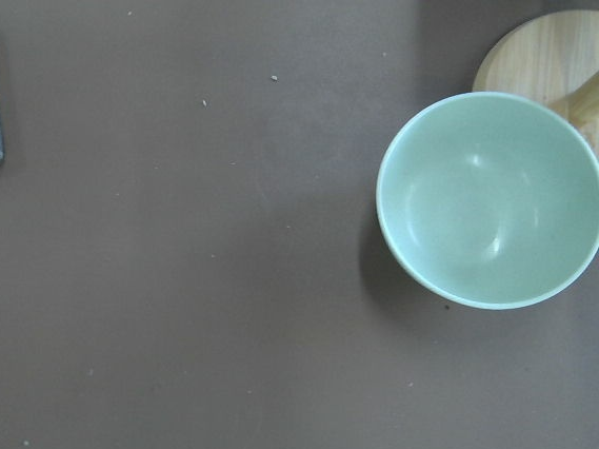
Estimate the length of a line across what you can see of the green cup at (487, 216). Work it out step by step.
Real size ≈ 13.3 cm
Opposite edges: (487, 92), (487, 308)
Size in pixels = 308 - 92 = 216 px
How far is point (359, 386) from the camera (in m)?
0.334
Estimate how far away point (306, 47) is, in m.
0.375
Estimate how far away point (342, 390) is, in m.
0.334
